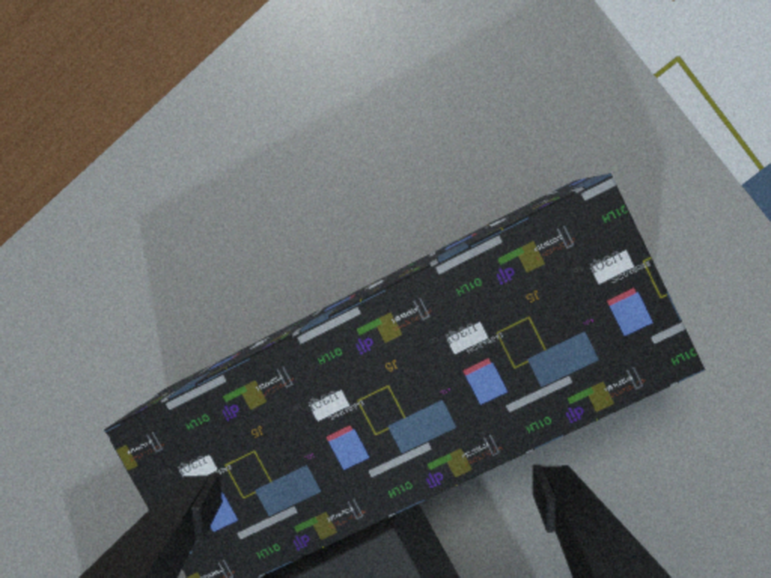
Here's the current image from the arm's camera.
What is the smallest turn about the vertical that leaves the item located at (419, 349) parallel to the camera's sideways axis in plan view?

27 deg

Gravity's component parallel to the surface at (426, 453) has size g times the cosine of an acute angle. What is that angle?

90 deg

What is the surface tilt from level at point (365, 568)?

0 deg

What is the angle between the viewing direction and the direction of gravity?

8 deg

